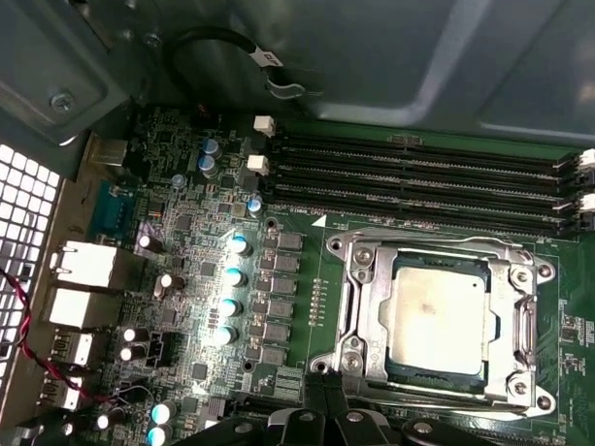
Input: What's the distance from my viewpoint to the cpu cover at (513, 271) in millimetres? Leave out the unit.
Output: 167
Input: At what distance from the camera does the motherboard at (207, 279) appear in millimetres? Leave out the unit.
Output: 181
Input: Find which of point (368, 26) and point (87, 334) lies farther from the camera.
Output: point (87, 334)
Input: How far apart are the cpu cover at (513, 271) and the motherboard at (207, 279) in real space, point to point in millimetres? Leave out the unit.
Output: 138
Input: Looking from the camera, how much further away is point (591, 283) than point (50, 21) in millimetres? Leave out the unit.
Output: 60
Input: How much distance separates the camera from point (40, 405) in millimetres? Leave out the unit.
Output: 157
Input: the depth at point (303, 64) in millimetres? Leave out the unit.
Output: 164
